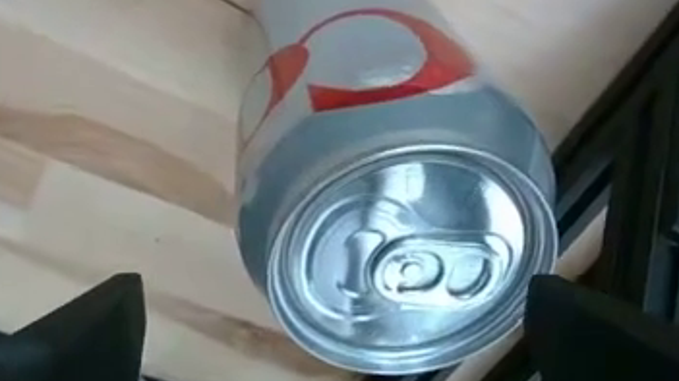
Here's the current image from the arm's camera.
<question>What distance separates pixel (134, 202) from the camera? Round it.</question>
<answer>approximately 24 cm</answer>
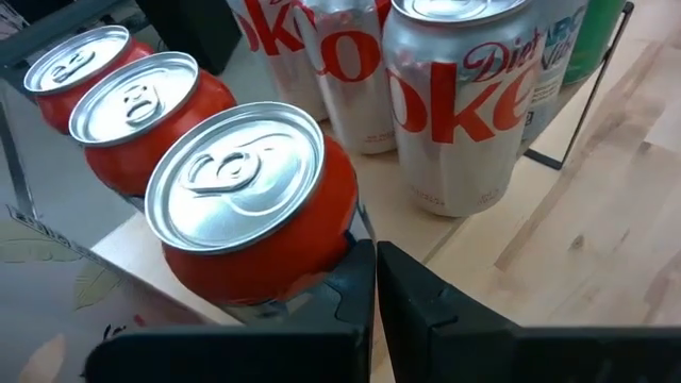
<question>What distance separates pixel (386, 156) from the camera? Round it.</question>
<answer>approximately 25 cm</answer>
